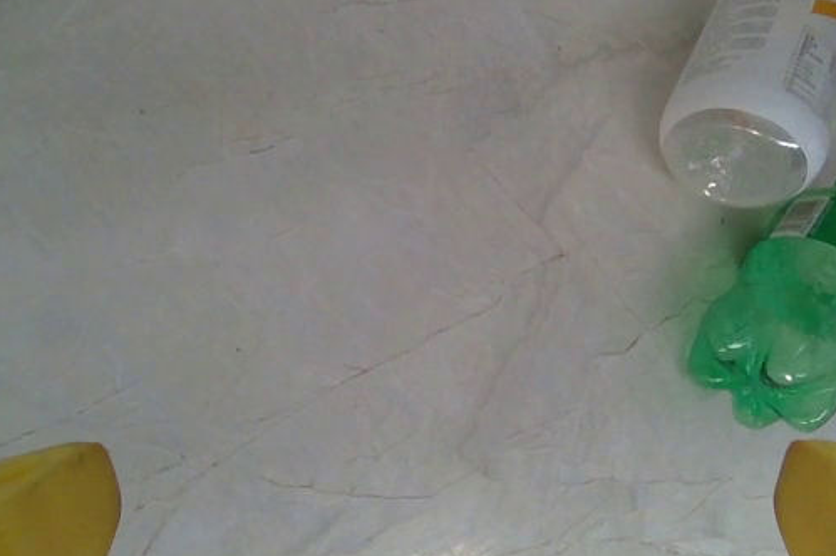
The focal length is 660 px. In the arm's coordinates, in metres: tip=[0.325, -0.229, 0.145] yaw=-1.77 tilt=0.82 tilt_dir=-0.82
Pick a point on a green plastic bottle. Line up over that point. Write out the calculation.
Green plastic bottle: pixel (779, 340)
Going straight down, the gripper lands at: (227, 411)
Gap right in the image: about 0.198 m
Gap up in the image: about 0.020 m
Image right, in the arm's axes = (cos(yaw), sin(yaw)) = (cos(-1.77), sin(-1.77)) = (-0.198, -0.980)
Image up, in the arm's axes = (-sin(yaw), cos(yaw)) = (0.980, -0.198)
Move = gap right * image right + gap up * image up = 0.198 * (-0.198, -0.980) + 0.020 * (0.980, -0.198) = (-0.020, -0.198) m
Goal = tip + move = (0.325, -0.229) + (-0.020, -0.198) = (0.305, -0.427) m
Length of the move = sqrt((-0.020)^2 + (-0.198)^2) = 0.199 m
Lined up before moving (within 0.02 m)? 0.199 >= 0.02, so no
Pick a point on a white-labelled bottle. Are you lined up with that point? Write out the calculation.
White-labelled bottle: pixel (758, 97)
Going straight down, the gripper lands at: (227, 411)
Gap right in the image: about 0.174 m
Gap up in the image: about 0.111 m
Image right, in the arm's axes = (cos(yaw), sin(yaw)) = (cos(-1.77), sin(-1.77)) = (-0.198, -0.980)
Image up, in the arm's axes = (-sin(yaw), cos(yaw)) = (0.980, -0.198)
Move = gap right * image right + gap up * image up = 0.174 * (-0.198, -0.980) + 0.111 * (0.980, -0.198) = (0.074, -0.192) m
Goal = tip + move = (0.325, -0.229) + (0.074, -0.192) = (0.399, -0.421) m
Length of the move = sqrt(0.074^2 + (-0.192)^2) = 0.206 m
Lined up (within 0.02 m)? 0.206 >= 0.02, so no
